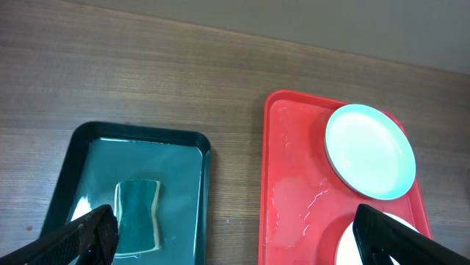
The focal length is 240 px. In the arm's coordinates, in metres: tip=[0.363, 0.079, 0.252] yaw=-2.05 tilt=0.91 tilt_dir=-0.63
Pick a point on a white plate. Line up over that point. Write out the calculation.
White plate: pixel (369, 152)
Where the gripper would land: (197, 237)
Offset right in the image: about 0.312 m
Offset up in the image: about 0.153 m
Image right, in the arm's axes = (cos(yaw), sin(yaw)) = (cos(-2.05), sin(-2.05)) = (-0.461, -0.887)
Image up, in the arm's axes = (-sin(yaw), cos(yaw)) = (0.887, -0.461)
Move = offset right * image right + offset up * image up = 0.312 * (-0.461, -0.887) + 0.153 * (0.887, -0.461) = (-0.008, -0.347) m
Target = tip + move = (0.363, 0.079) + (-0.008, -0.347) = (0.355, -0.268) m
Distance to move = sqrt((-0.008)^2 + (-0.347)^2) = 0.347 m
Already lined up (within 0.02 m)? 0.347 >= 0.02, so no
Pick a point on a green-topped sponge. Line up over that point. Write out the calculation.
Green-topped sponge: pixel (136, 196)
Where the gripper would land: (197, 237)
Offset right in the image: about -0.084 m
Offset up in the image: about 0.047 m
Image right, in the arm's axes = (cos(yaw), sin(yaw)) = (cos(-2.05), sin(-2.05)) = (-0.461, -0.887)
Image up, in the arm's axes = (-sin(yaw), cos(yaw)) = (0.887, -0.461)
Move = offset right * image right + offset up * image up = -0.084 * (-0.461, -0.887) + 0.047 * (0.887, -0.461) = (0.080, 0.053) m
Target = tip + move = (0.363, 0.079) + (0.080, 0.053) = (0.443, 0.132) m
Distance to move = sqrt(0.080^2 + 0.053^2) = 0.096 m
Already lined up (within 0.02 m)? 0.096 >= 0.02, so no
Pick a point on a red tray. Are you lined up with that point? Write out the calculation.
Red tray: pixel (309, 202)
Where the gripper would land: (197, 237)
Offset right in the image: about 0.176 m
Offset up in the image: about 0.056 m
Image right, in the arm's axes = (cos(yaw), sin(yaw)) = (cos(-2.05), sin(-2.05)) = (-0.461, -0.887)
Image up, in the arm's axes = (-sin(yaw), cos(yaw)) = (0.887, -0.461)
Move = offset right * image right + offset up * image up = 0.176 * (-0.461, -0.887) + 0.056 * (0.887, -0.461) = (-0.031, -0.182) m
Target = tip + move = (0.363, 0.079) + (-0.031, -0.182) = (0.332, -0.103) m
Distance to move = sqrt((-0.031)^2 + (-0.182)^2) = 0.185 m
Lined up (within 0.02 m)? 0.185 >= 0.02, so no
